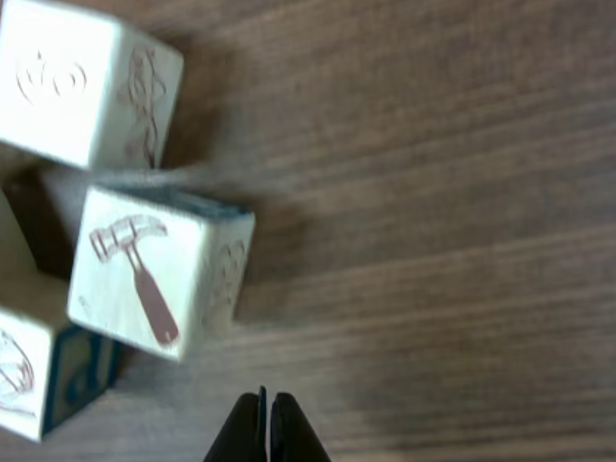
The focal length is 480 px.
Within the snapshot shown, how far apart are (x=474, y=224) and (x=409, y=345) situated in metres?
0.03

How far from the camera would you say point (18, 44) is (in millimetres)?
95

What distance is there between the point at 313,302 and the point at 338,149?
1.50 inches

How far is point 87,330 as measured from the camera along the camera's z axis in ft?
0.37

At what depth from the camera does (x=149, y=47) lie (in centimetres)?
10.2

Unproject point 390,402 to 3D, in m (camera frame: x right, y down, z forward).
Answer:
(0.020, 0.042, 0.119)

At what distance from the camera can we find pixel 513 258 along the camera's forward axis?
110 millimetres

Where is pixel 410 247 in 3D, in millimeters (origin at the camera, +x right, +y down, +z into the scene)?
(24, 4, 114)

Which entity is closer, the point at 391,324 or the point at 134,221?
the point at 134,221

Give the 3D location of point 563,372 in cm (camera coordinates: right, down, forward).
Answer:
(5.7, 3.2, 11.1)

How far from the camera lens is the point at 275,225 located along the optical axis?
0.12m

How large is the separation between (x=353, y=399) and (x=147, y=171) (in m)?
0.08

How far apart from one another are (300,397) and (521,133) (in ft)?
0.27

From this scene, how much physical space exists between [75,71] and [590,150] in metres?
0.11

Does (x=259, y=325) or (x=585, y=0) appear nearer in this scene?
(x=585, y=0)

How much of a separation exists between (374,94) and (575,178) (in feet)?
0.15

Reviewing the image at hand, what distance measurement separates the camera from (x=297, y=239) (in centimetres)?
11.9

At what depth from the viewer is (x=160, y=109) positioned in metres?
0.12

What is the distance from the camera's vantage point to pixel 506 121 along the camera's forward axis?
108 millimetres

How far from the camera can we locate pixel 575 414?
0.365 feet
